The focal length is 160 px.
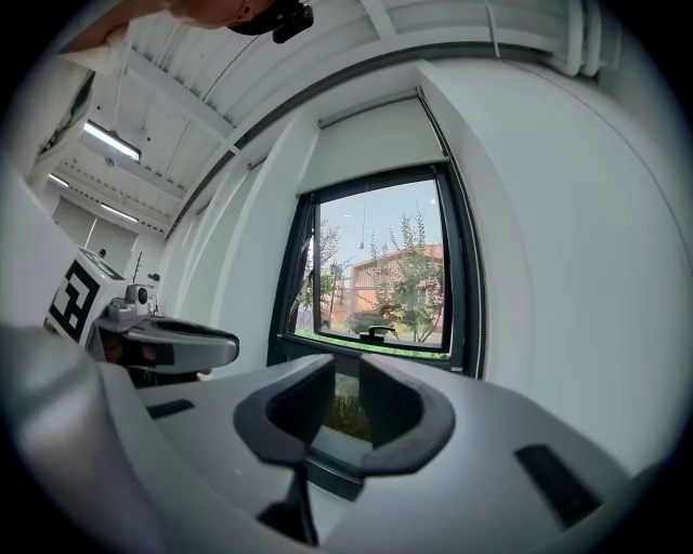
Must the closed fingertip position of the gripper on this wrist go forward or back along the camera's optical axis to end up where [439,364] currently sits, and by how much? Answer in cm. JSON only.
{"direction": "forward", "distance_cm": 27.7}

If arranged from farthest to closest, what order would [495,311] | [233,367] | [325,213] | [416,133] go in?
[325,213]
[416,133]
[233,367]
[495,311]

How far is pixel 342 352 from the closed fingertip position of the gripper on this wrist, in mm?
468

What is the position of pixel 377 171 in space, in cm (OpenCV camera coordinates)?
(12.7, -42.8, 61.3)

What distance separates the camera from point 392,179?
0.64m

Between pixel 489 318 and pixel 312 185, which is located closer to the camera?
pixel 489 318

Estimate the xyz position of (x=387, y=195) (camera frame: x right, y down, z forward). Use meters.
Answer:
(0.198, -0.387, 0.750)

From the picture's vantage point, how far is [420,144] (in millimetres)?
554

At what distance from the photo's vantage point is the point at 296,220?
2.645 feet

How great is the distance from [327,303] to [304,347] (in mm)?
297

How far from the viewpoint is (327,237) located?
35.23 inches

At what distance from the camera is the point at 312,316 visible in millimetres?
879

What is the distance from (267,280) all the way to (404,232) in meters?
0.64

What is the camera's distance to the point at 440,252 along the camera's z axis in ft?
2.05

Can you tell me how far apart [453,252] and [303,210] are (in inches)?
28.63

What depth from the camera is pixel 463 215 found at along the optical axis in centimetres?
43.0

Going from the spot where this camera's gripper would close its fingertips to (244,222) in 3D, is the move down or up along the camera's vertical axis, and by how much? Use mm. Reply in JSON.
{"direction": "up", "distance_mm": 253}

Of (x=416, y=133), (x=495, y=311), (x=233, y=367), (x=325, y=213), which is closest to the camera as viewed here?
(x=495, y=311)

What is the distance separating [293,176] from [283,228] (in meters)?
0.31

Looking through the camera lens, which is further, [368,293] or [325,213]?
[325,213]

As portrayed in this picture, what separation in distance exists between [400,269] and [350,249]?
27.2 centimetres

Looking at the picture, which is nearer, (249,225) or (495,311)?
(495,311)

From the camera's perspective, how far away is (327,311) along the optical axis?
857 millimetres

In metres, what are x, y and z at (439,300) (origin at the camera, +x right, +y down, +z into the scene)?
(0.377, 0.109, 0.614)

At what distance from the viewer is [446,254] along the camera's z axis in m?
0.59

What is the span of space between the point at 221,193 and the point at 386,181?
4.656 feet

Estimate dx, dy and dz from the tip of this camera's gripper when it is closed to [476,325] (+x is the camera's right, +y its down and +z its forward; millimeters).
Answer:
(337, 78, 235)
